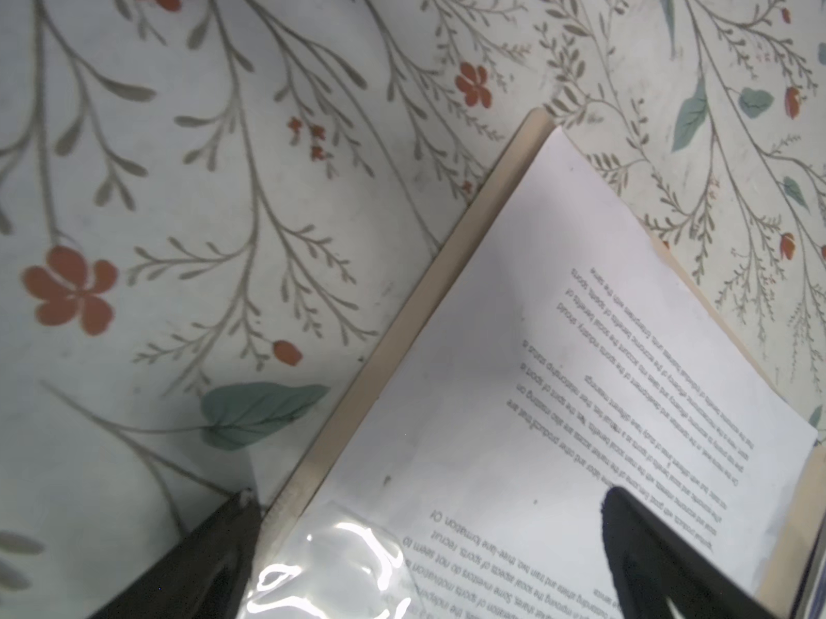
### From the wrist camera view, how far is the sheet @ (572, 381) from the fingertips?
0.077 m

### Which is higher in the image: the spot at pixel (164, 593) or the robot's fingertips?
the robot's fingertips

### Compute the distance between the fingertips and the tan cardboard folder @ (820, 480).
0.271 m

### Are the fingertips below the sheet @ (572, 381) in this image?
yes

